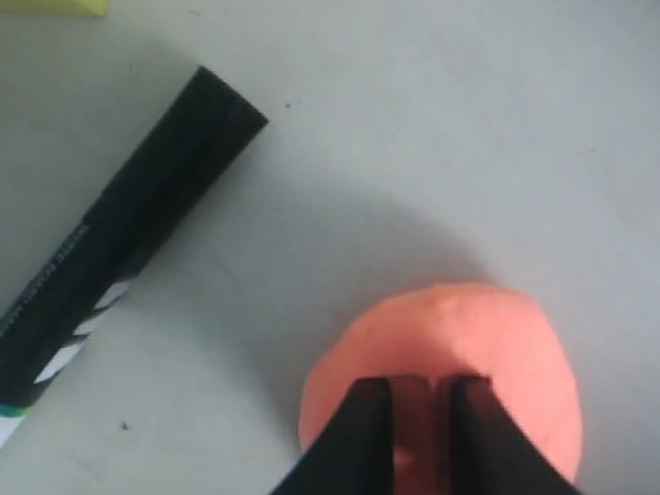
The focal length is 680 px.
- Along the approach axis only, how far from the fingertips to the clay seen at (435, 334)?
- 0.6 cm
